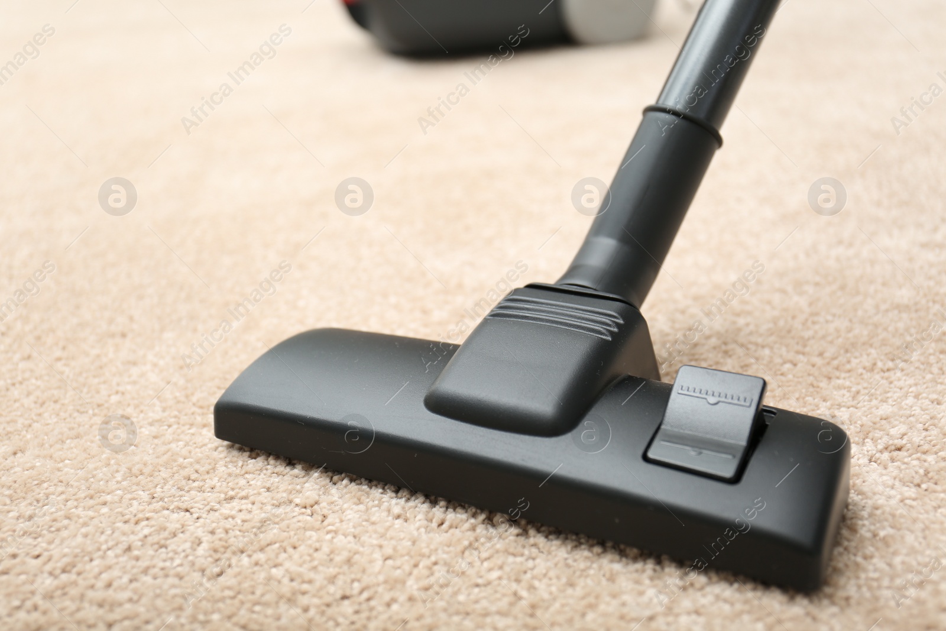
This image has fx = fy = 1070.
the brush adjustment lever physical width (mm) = 38
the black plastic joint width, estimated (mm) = 62
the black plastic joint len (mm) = 98
